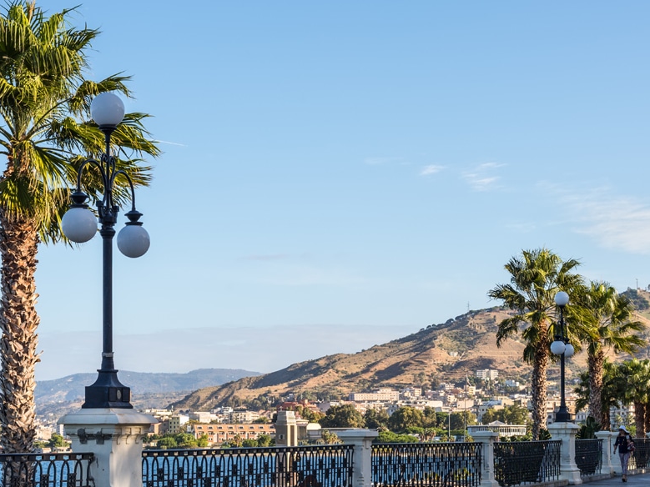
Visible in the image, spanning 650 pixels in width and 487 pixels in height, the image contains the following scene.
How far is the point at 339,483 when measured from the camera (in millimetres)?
15642

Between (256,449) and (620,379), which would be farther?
(620,379)

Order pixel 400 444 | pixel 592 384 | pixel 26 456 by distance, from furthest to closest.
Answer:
pixel 592 384
pixel 400 444
pixel 26 456

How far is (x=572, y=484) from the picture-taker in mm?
25539

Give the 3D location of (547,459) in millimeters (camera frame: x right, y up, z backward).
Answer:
(5355, -5187, -24871)

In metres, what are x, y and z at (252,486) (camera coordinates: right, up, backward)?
(-0.92, -3.10, -13.34)

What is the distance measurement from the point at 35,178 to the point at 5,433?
14.8 ft

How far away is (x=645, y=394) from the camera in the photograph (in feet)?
199

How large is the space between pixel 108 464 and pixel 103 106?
3.90 meters

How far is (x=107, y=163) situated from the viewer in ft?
39.0

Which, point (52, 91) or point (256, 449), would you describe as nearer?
point (256, 449)

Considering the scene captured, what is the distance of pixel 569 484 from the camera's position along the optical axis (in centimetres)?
2542

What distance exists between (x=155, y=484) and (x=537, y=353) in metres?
29.3

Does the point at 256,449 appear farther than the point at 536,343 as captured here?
No

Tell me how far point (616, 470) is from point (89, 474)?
918 inches

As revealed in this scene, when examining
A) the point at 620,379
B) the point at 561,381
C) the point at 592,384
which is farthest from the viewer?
the point at 620,379

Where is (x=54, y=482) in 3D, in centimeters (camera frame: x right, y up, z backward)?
(-267, -237, -1047)

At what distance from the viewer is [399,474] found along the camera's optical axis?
17706 mm

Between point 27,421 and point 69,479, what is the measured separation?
28.6 ft

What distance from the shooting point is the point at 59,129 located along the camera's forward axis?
18.7m

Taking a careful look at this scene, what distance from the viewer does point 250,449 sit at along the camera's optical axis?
44.0 ft

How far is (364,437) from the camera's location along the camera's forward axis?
1621 cm

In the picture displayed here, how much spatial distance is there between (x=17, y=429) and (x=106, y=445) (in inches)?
329
